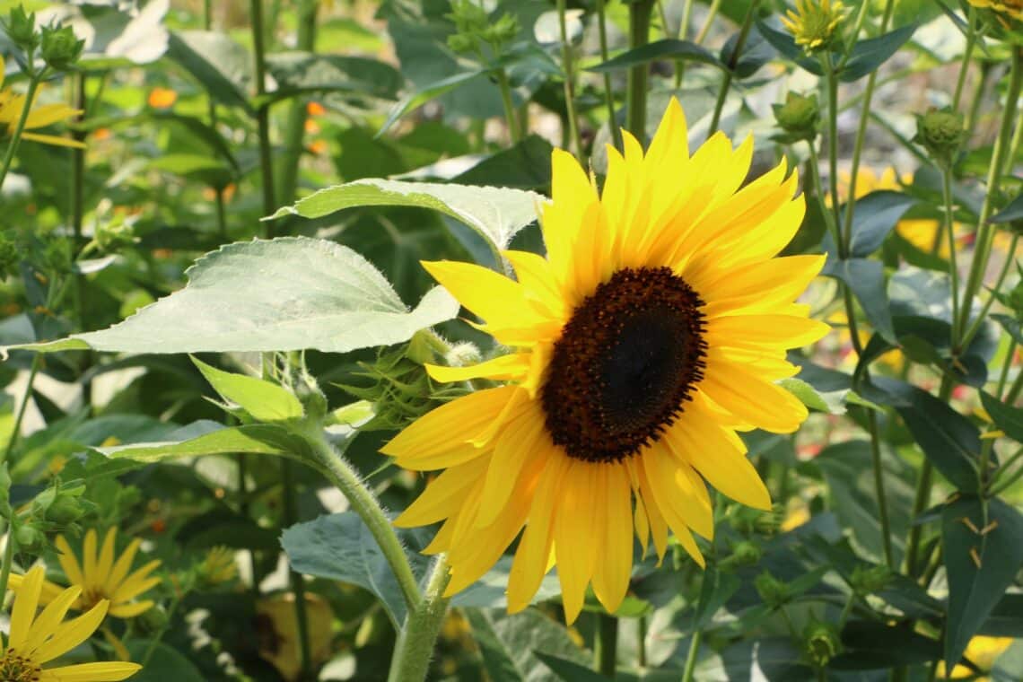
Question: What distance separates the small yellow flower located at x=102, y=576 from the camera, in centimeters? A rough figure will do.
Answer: 77 cm.

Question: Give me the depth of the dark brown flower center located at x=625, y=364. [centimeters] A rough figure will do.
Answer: 62 cm.

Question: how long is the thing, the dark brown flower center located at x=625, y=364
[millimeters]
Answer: 68 mm.

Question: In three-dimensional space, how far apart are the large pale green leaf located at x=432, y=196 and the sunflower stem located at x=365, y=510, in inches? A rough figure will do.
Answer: 4 in.

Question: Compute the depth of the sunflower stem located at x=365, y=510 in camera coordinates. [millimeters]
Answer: 605 mm.

